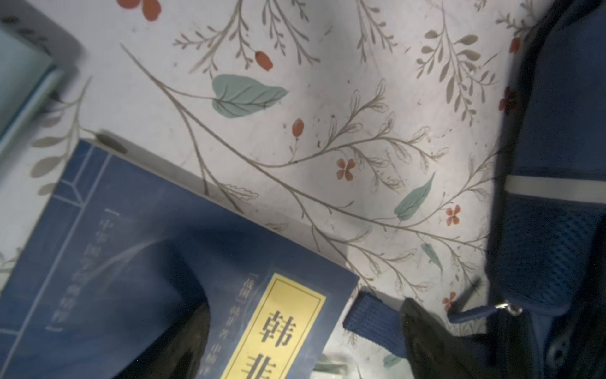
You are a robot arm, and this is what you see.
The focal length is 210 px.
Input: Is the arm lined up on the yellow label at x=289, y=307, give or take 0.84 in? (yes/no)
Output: yes
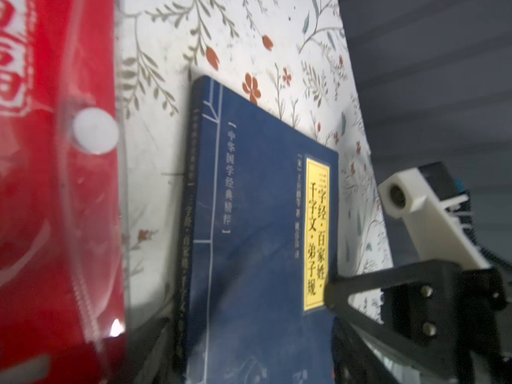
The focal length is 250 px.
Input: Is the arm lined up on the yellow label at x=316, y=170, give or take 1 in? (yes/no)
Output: no
